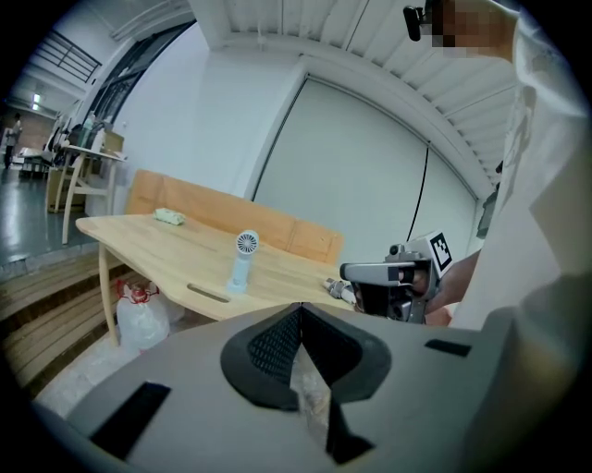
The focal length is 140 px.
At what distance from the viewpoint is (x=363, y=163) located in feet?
4.137

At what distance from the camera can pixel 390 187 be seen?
1.309 meters

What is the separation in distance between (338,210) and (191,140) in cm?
151.0

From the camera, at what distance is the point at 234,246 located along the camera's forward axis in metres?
0.737

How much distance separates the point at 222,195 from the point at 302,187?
0.697m

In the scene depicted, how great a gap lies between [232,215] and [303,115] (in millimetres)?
1217

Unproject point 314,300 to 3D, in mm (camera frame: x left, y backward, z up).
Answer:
(-60, -469, -236)

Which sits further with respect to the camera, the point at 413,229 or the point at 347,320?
the point at 413,229

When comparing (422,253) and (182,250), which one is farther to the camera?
(182,250)

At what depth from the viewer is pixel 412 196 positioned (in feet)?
4.387

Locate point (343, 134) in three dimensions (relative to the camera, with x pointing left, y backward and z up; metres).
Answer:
(-0.464, -1.208, 1.029)

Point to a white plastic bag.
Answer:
(139,316)

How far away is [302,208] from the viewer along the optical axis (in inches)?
50.21

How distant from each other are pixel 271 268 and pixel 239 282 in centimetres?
26.2

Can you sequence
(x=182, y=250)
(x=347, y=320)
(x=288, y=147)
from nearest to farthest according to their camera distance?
(x=347, y=320), (x=182, y=250), (x=288, y=147)

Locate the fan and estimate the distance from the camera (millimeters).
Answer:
(243,259), 365 millimeters

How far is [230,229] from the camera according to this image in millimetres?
986

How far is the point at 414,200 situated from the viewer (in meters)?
1.344

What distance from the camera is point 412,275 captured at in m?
0.168
